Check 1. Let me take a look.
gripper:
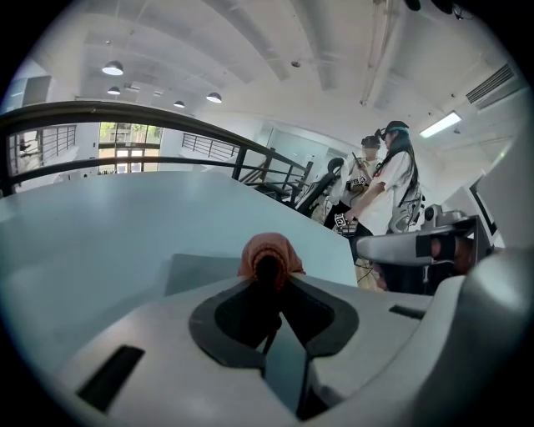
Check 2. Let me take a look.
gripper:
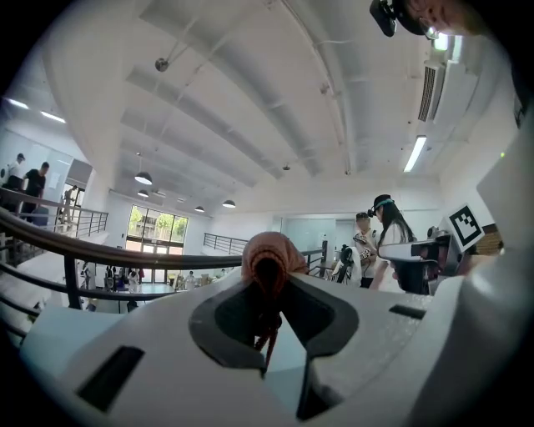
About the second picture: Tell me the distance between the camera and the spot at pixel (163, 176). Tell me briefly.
Looks like 4.47 m.
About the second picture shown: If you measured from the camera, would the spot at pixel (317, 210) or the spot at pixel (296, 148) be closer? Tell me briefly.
The spot at pixel (296, 148) is in front.
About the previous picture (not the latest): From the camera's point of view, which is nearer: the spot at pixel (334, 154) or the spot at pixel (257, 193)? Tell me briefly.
The spot at pixel (257, 193) is in front.
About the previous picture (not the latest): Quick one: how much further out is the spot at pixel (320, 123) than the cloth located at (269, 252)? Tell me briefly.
Looks like 3.15 m.
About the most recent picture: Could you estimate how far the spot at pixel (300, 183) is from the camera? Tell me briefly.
Looks like 4.87 m.
